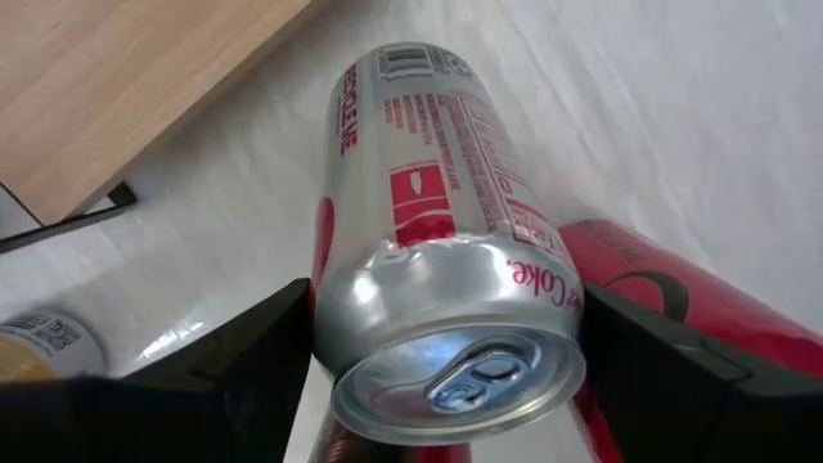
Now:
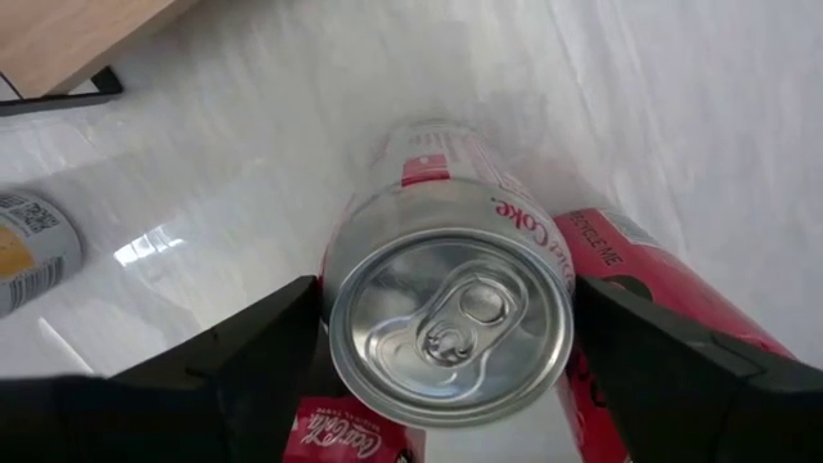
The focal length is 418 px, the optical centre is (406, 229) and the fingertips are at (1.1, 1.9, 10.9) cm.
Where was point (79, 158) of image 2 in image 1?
[98, 269]
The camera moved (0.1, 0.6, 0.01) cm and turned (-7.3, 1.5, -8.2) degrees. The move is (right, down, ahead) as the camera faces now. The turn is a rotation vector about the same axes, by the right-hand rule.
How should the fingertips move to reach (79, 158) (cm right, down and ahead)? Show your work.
Same point in image 1: (98, 269)
Lens distortion: small
With the camera's turn undone = (98, 269) rotated by (7.3, -1.5, 8.2) degrees = (81, 170)
Shift in y = 170 - 158 = 12 px
Pixels from centre = 170 - 229 = -59 px
Depth = (focal length · move down - pixels from centre · move ahead) / shift = (418 · 0.6 - (-59) · 0.01) / 12 = (250.8 - (-0.59)) / 12 = 251.39 / 12 = 20.9 cm
Right of the camera ≈ -16.6 cm
Down from the camera ≈ -3.6 cm
From the fingertips = (right, down, depth) - fingertips = (-16.6, -3.6, 20.9) - (1.1, 1.9, 10.9) = (-17.7, -5.5, 10.0) cm
If I closed now, would that point be between the fingertips? no
